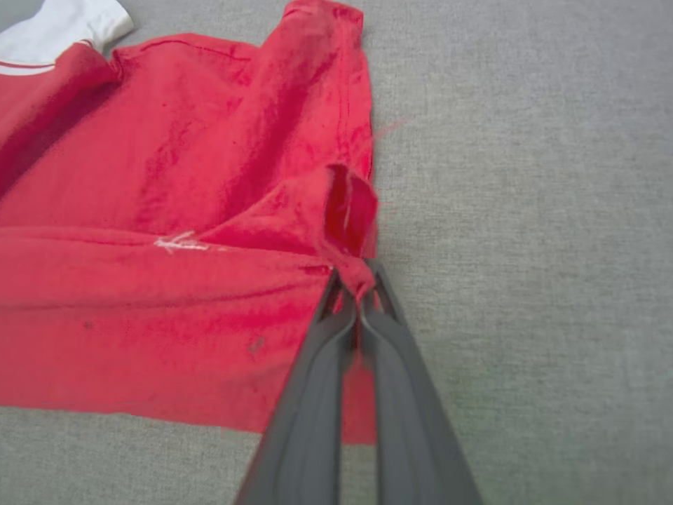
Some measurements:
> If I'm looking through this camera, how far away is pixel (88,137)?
Around 21.7 centimetres.
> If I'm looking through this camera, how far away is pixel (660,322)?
Around 13.2 centimetres.
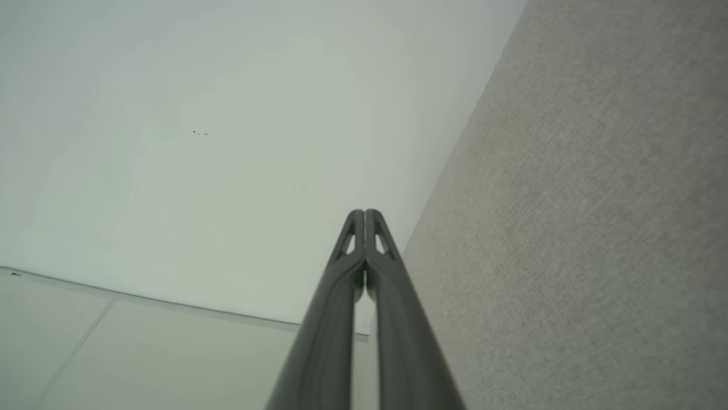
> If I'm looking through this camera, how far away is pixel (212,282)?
Around 90.4 centimetres.
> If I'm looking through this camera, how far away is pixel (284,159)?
Around 67.5 centimetres.
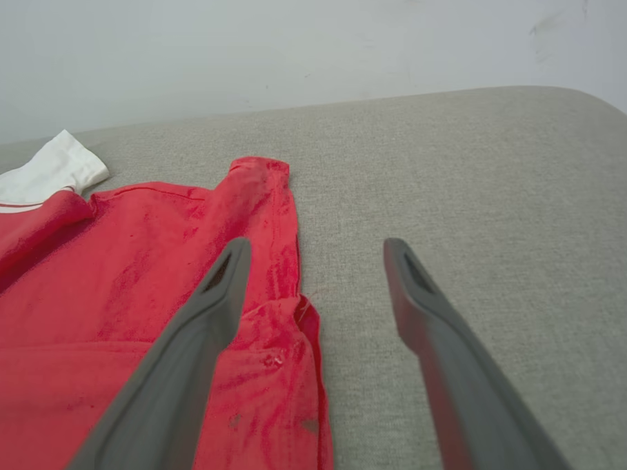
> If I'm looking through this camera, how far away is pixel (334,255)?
Around 22.5 centimetres.
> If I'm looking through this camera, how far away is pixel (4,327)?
Around 21.2 centimetres.
